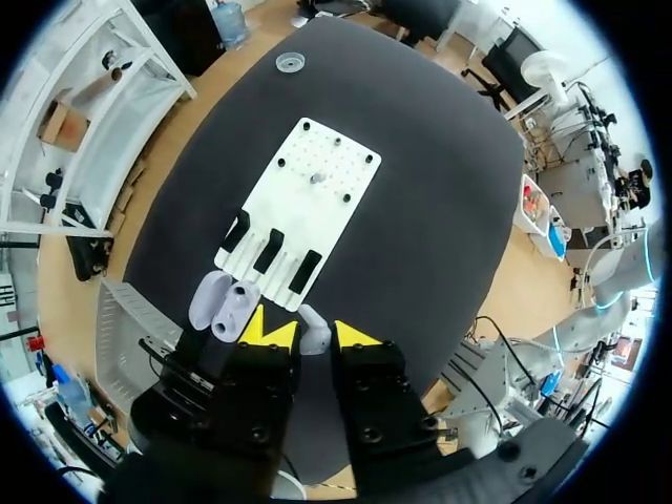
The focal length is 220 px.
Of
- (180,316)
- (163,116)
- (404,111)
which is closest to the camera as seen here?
(180,316)

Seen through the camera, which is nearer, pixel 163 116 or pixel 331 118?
pixel 331 118

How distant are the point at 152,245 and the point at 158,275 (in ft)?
0.197

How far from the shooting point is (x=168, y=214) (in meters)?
0.340

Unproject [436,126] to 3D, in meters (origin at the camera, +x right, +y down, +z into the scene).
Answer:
(0.232, -0.243, 0.366)

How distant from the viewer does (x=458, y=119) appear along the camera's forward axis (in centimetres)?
37.0

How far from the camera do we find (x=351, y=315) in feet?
1.146

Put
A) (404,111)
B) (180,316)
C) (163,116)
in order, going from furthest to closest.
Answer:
1. (163,116)
2. (404,111)
3. (180,316)

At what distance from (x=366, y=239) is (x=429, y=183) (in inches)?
6.41

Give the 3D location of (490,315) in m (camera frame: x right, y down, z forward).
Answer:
(1.115, 0.470, 1.112)

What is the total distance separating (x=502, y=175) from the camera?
0.374 meters

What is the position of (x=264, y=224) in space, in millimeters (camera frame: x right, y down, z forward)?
(-93, -33, 341)

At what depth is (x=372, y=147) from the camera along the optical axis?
35.7 cm

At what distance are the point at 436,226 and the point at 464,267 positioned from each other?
10.3cm

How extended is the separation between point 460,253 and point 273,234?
13.18 inches

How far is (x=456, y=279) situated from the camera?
1.185ft

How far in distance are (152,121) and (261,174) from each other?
1279 mm

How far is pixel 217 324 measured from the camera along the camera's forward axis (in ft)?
0.470

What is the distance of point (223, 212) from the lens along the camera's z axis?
0.344 metres

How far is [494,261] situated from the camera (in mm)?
368

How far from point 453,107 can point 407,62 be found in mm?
155

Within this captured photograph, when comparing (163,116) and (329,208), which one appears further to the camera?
(163,116)
